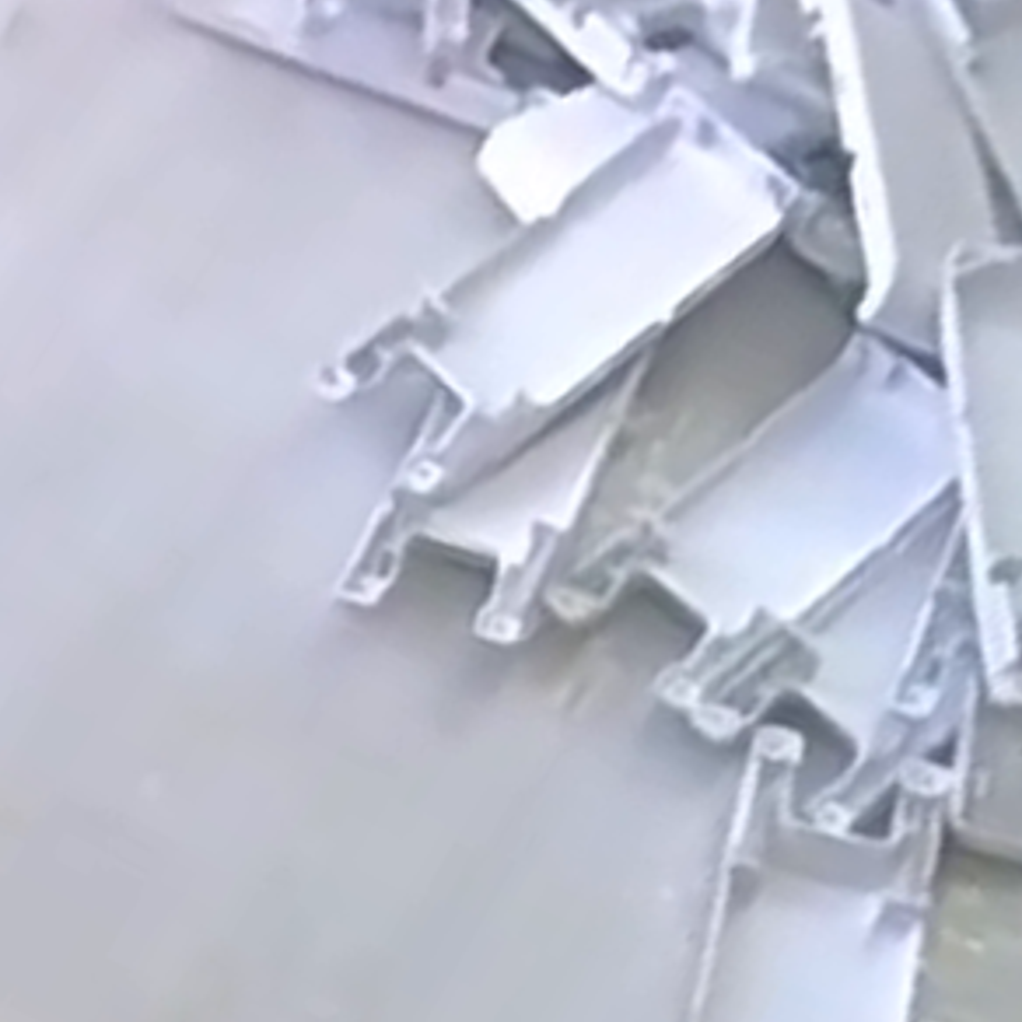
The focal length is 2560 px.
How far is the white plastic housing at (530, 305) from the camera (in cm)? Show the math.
Edge pixels: (403, 475), (782, 184)
Real size ≈ 10.4 cm
Size in pixels = √((782 − 403)² + (475 − 184)²) = 478 px
Distance from the camera = focal length × real size ÷ size in pixels = 2560 × 10.4 ÷ 478 = 55.7 cm
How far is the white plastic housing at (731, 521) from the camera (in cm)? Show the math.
Edge pixels: (565, 619), (890, 348)
Real size ≈ 8.9 cm
Size in pixels = √((890 − 565)² + (619 − 348)²) = 423 px
Distance from the camera = focal length × real size ÷ size in pixels = 2560 × 8.9 ÷ 423 = 53.9 cm
